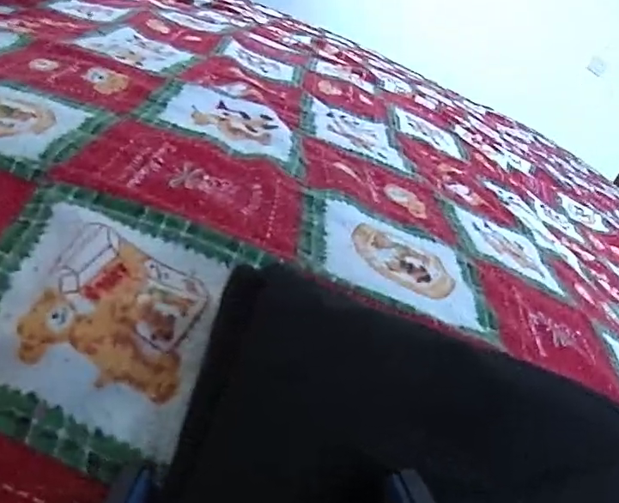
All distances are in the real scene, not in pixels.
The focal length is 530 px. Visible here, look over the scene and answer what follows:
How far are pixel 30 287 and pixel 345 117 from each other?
0.370 m

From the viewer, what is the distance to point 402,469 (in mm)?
103

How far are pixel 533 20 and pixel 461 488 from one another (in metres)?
2.534

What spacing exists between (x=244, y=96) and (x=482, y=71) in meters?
2.217

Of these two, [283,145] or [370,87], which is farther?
[370,87]

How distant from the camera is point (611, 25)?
2.088m

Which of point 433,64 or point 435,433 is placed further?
point 433,64

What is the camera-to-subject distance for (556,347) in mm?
238

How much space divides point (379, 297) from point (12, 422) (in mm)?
137

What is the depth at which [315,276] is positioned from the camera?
0.632 feet

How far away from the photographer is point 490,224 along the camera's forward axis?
1.185 feet

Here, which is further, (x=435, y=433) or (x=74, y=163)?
(x=74, y=163)

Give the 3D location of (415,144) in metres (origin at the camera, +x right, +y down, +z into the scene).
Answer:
(0.101, -0.104, 0.493)

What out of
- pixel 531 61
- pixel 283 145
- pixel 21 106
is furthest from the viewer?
pixel 531 61

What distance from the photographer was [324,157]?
0.314 m

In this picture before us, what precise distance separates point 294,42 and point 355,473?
767mm

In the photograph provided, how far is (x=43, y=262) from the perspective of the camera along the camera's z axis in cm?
14.0

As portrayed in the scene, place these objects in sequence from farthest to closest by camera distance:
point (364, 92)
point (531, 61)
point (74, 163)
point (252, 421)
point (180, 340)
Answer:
point (531, 61) → point (364, 92) → point (74, 163) → point (180, 340) → point (252, 421)

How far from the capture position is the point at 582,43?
2151 millimetres

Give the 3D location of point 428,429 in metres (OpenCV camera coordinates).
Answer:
(0.031, 0.044, 0.125)

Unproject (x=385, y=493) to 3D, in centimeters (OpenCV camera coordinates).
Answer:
(1.7, 5.1, 10.4)

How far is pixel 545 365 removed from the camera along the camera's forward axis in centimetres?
21.6

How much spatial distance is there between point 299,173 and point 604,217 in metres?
0.678
